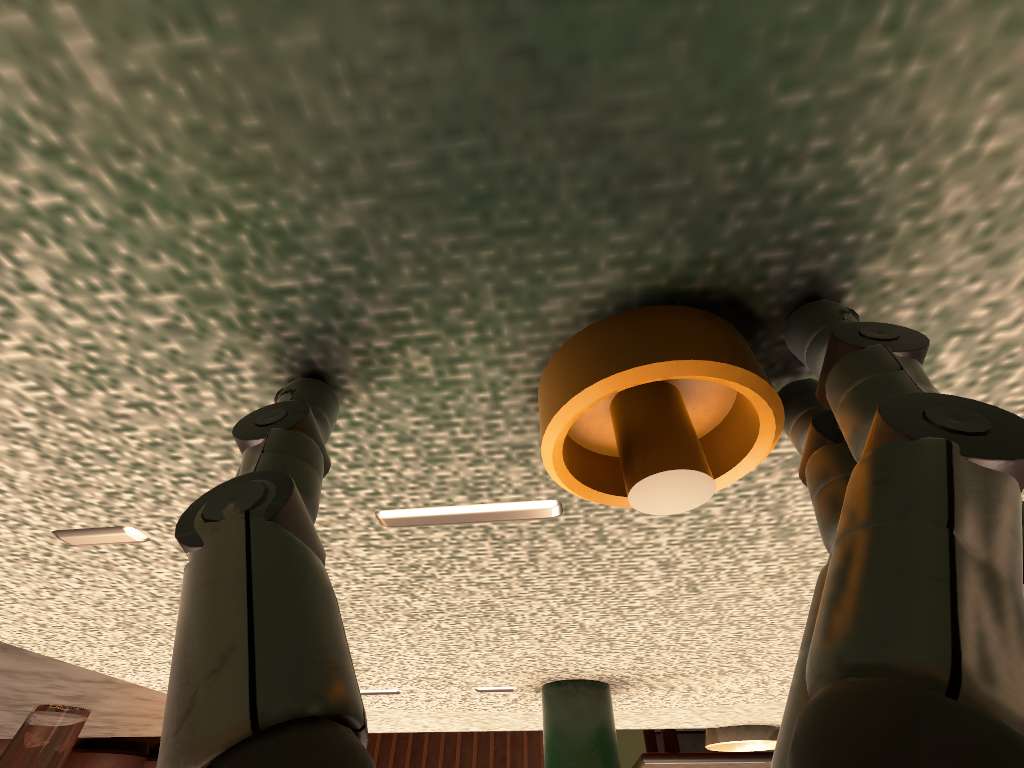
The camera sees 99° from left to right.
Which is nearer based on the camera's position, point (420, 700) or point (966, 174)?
point (966, 174)

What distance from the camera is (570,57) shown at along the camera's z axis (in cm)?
7.9

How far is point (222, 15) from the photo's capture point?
0.246ft

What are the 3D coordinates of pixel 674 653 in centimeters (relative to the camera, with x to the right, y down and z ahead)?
(13.0, 21.6, 34.8)

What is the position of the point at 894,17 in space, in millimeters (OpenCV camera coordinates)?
(66, -63, 75)

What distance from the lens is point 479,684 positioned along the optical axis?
0.427 metres

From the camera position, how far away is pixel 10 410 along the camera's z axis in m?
0.147

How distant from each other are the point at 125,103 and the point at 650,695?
0.580 metres

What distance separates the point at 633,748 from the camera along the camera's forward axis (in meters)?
3.730

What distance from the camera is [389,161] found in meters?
0.091

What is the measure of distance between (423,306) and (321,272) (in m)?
0.026

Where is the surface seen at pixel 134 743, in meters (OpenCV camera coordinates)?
(-2.488, 2.370, 2.869)

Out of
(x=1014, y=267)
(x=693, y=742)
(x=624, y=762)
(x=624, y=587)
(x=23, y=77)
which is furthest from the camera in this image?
(x=624, y=762)

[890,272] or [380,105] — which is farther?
[890,272]

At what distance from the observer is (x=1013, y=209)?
9.8cm

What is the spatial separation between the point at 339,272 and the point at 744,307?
4.18 inches

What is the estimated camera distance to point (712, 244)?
104 millimetres

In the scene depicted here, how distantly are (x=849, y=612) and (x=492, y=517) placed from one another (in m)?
0.159

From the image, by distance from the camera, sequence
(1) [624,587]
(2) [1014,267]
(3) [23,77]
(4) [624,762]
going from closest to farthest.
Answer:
(3) [23,77]
(2) [1014,267]
(1) [624,587]
(4) [624,762]

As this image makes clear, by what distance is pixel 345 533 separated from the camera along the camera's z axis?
20.7 centimetres

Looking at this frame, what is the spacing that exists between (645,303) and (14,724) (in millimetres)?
1203

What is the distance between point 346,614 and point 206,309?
0.243 m

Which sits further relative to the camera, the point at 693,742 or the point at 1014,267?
the point at 693,742
